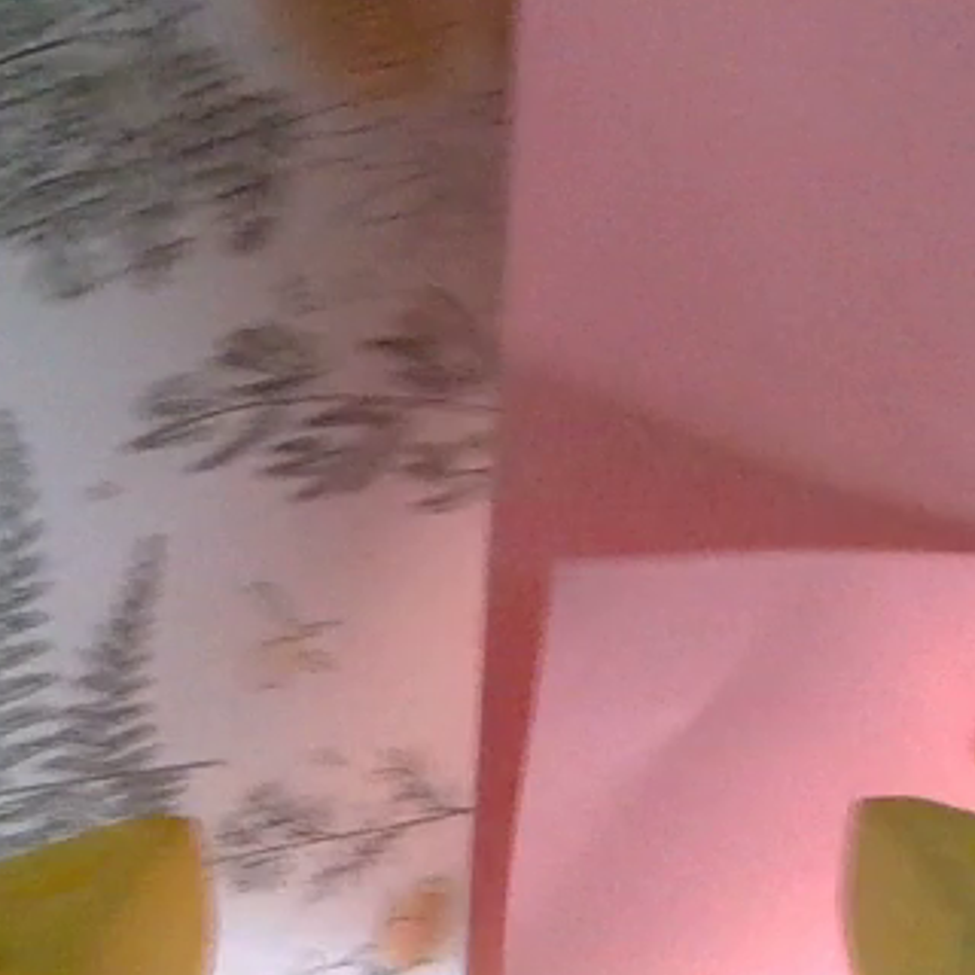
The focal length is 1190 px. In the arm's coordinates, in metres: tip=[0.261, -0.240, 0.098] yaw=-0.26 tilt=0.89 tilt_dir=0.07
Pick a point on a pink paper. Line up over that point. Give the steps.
Pink paper: pixel (915, 254)
Going straight down, the gripper lands at: (16, 631)
Error right in the picture ≈ 0.072 m
Error up in the picture ≈ 0.045 m
Picture right, in the arm's axes = (cos(yaw), sin(yaw)) = (cos(-0.26), sin(-0.26)) = (0.966, -0.257)
Picture up, in the arm's axes = (-sin(yaw), cos(yaw)) = (0.257, 0.966)
Move = error right × picture right + error up × picture up = 0.072 × (0.966, -0.257) + 0.045 × (0.257, 0.966) = (0.081, 0.025) m
New position = tip + move = (0.261, -0.240) + (0.081, 0.025) = (0.342, -0.215) m
Distance to move = √(0.081² + 0.025²) = 0.085 m
Lined up to begin with (within 0.02 m)? 0.085 ≥ 0.02, so no
